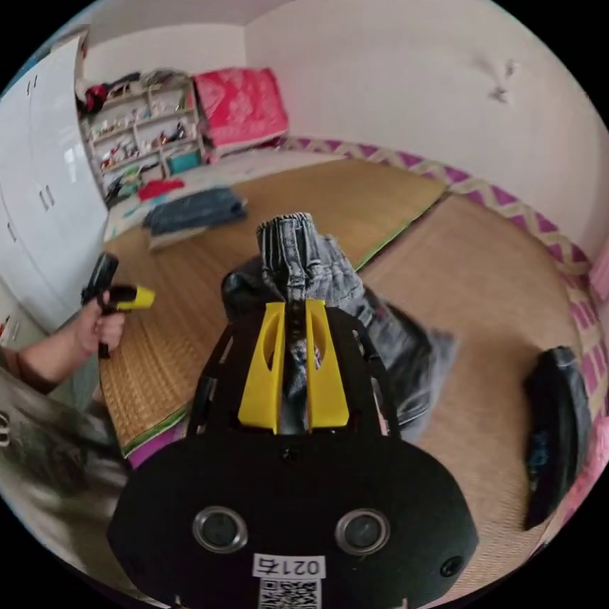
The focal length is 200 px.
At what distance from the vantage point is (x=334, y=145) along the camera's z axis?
75.22 inches

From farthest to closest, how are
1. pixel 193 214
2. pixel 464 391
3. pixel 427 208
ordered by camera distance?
1. pixel 427 208
2. pixel 193 214
3. pixel 464 391

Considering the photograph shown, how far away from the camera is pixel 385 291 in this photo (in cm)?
50.1

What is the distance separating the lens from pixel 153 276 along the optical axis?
1.785ft

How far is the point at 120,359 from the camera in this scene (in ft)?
1.13

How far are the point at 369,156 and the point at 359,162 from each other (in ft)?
0.58

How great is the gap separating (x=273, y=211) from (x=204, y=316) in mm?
598

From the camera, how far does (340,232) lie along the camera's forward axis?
69.5 centimetres

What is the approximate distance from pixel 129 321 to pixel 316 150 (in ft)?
8.76

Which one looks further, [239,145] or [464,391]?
[239,145]

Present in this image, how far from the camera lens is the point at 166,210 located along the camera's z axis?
2.220 ft

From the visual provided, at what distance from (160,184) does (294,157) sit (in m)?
1.40

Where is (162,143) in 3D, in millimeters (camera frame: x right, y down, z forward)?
(-1785, -2049, 1672)

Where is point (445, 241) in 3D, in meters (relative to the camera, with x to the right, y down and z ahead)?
(0.586, -0.257, 0.697)

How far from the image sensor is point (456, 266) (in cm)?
58.7

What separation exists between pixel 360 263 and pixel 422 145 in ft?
5.71

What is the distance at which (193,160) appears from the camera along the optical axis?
2067 mm

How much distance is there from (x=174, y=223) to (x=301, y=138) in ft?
7.99

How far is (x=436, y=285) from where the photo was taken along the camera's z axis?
0.52m

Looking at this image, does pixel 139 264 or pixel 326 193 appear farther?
pixel 326 193

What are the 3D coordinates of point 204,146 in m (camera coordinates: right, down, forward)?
(-1.291, -2.067, 1.960)

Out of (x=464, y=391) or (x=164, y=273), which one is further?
(x=164, y=273)

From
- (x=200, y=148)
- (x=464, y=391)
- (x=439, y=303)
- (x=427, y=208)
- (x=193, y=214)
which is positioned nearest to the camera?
(x=464, y=391)
